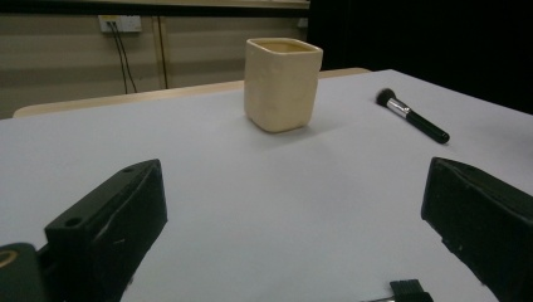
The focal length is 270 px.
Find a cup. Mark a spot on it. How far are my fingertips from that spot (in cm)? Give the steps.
Where the fingertips would meet: at (290, 169), depth ≈ 11.4 cm
Cup: at (283, 59), depth ≈ 31.6 cm
Ahead = object depth - fingertip depth = 31.6 - 11.4 = 20.2 cm
Right of the fingertips ≈ 0.9 cm
Down from the fingertips ≈ -11.3 cm
Distance = sqrt(ahead^2 + right^2 + down^2) = sqrt(20.2^2 + 0.9^2 + (-11.3)^2) = 23.2 cm
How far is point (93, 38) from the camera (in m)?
1.22
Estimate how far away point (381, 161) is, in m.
0.34
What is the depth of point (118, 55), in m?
1.31
